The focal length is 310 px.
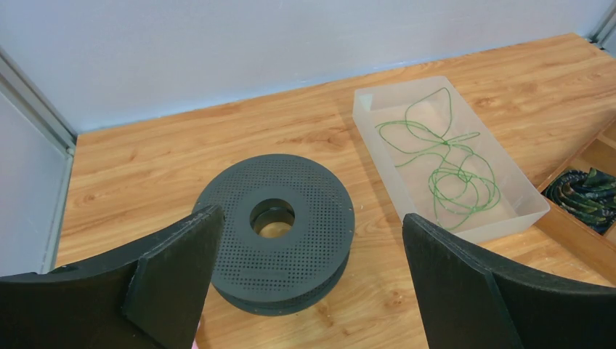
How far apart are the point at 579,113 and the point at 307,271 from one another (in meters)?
0.600

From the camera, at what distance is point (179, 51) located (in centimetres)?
51.8

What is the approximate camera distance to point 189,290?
0.113m

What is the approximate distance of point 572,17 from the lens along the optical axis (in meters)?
0.713

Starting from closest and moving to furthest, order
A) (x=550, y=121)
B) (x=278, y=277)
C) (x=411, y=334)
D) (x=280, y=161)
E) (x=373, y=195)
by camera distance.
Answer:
(x=278, y=277) < (x=411, y=334) < (x=280, y=161) < (x=373, y=195) < (x=550, y=121)

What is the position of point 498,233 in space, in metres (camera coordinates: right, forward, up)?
(0.245, 0.412, -0.074)

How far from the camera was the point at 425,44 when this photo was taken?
0.650 meters

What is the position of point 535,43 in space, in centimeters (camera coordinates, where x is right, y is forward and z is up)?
(51.5, 71.9, 31.0)

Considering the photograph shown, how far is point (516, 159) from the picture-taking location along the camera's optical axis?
51.5 cm

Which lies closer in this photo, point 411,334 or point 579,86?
point 411,334

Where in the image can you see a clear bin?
[508,222]

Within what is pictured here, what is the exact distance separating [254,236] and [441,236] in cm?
28.4

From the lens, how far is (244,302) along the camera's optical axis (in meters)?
0.338

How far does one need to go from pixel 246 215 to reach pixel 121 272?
312 millimetres

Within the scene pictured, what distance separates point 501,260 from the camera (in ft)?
0.294

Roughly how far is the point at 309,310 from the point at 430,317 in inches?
11.42

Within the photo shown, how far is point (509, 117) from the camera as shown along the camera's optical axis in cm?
57.4

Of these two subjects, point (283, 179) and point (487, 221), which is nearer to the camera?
point (283, 179)
